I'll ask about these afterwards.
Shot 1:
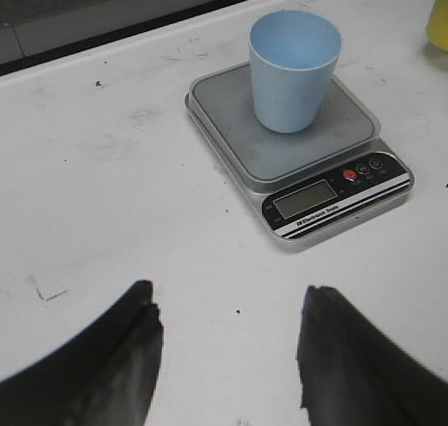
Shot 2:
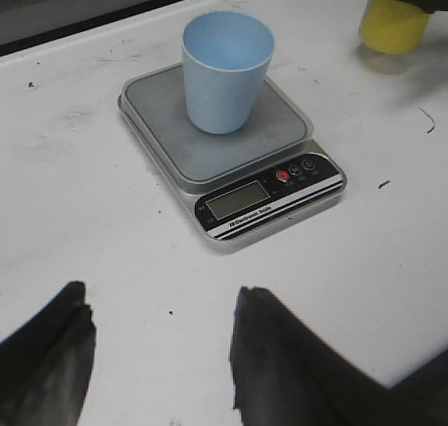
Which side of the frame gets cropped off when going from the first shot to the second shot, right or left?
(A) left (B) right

A

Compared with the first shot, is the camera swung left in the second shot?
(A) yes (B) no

B

